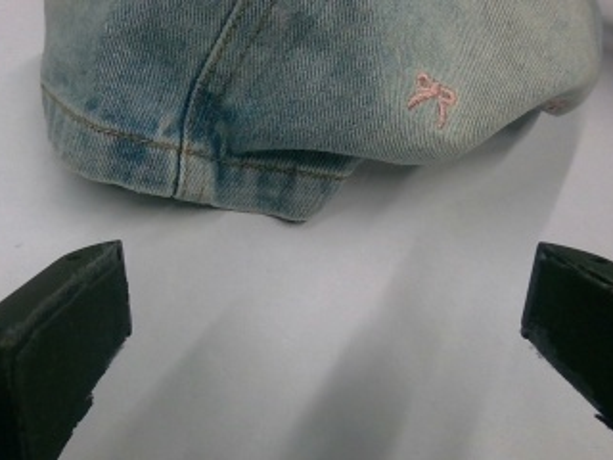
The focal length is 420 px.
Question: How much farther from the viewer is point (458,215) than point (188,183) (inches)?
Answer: 1.5 inches.

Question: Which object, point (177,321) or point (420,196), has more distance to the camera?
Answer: Point (420,196).

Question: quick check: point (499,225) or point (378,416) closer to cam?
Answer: Point (378,416).

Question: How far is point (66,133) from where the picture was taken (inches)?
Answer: 4.9 inches.

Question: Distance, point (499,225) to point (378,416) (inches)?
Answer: 3.8 inches.

